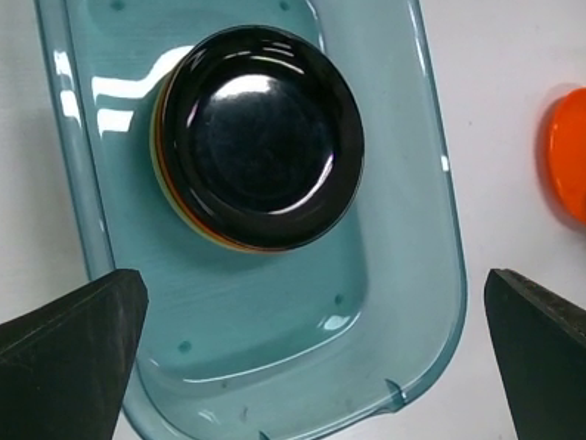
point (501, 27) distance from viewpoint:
0.56 m.
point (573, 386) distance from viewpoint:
0.09 m.
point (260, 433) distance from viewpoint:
0.34 m.
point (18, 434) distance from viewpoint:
0.10 m.
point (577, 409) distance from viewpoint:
0.09 m.
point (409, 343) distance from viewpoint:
0.43 m.
